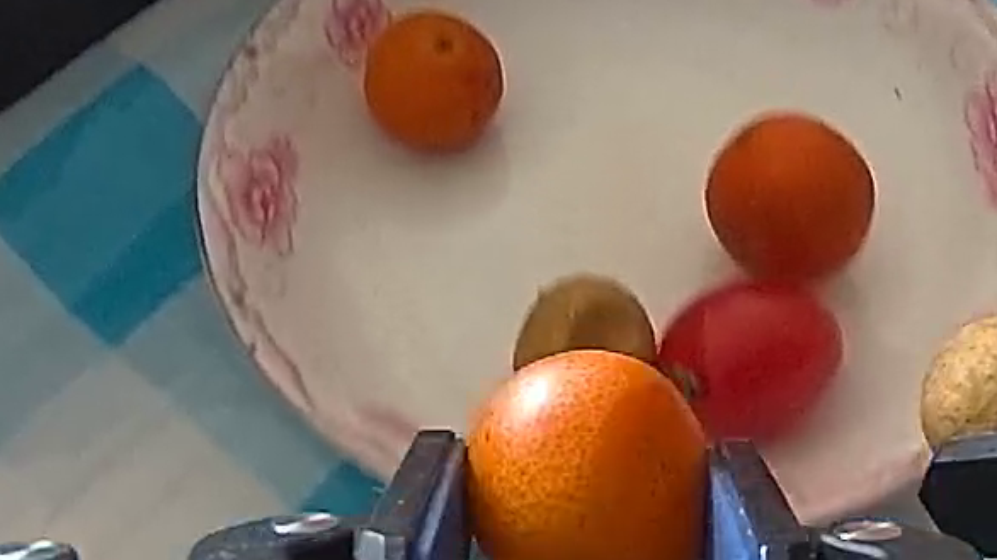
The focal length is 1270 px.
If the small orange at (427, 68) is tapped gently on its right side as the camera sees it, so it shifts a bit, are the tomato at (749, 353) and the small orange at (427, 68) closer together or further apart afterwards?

further apart

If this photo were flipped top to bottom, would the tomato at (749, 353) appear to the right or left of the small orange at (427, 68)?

right

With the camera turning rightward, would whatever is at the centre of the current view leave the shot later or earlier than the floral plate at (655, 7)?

earlier

